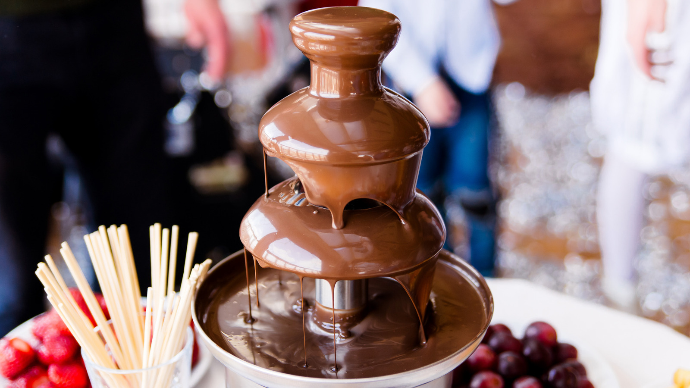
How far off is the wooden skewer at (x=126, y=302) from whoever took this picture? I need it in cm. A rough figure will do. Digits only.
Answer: 70
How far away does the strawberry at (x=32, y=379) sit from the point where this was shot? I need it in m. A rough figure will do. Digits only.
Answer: 0.72
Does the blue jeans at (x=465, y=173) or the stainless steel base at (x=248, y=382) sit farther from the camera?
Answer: blue jeans
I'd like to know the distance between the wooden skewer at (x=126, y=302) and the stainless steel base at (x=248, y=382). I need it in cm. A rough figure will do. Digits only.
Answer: 16
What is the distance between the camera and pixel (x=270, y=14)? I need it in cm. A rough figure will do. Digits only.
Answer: 143
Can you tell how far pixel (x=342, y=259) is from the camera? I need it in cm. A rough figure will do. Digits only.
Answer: 58
